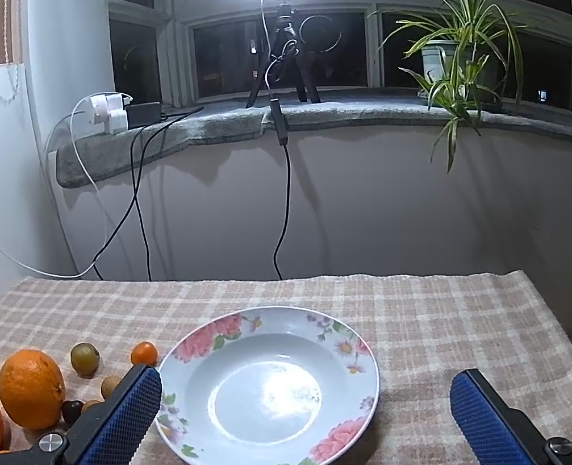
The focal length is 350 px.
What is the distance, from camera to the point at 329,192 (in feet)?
1.775

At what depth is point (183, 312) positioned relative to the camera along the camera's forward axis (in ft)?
1.277

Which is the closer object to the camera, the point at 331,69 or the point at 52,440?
the point at 52,440

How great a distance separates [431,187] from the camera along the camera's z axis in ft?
1.677

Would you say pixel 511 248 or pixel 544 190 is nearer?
pixel 544 190

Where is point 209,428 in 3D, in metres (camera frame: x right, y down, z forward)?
(-0.060, 0.147, 0.232)

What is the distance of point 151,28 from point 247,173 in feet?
3.068

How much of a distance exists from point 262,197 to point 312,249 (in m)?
0.121

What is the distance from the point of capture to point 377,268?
0.582m

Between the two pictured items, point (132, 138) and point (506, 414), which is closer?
point (506, 414)

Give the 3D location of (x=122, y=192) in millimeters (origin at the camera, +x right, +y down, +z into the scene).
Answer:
(-294, -77, 584)

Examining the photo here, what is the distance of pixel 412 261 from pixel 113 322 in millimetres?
471

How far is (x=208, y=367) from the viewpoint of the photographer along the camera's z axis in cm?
28.6

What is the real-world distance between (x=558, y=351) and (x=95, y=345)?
497 mm

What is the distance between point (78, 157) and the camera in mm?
550

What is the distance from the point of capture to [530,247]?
52.1cm

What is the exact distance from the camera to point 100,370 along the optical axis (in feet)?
1.005

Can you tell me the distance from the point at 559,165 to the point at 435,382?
45.5cm

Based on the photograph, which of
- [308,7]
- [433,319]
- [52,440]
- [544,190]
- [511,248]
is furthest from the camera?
[308,7]

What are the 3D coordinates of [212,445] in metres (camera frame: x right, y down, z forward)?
(-0.055, 0.148, 0.210)

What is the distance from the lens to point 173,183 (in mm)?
566

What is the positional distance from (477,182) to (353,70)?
826mm

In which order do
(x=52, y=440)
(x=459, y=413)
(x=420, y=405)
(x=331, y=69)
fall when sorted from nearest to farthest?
(x=52, y=440)
(x=459, y=413)
(x=420, y=405)
(x=331, y=69)
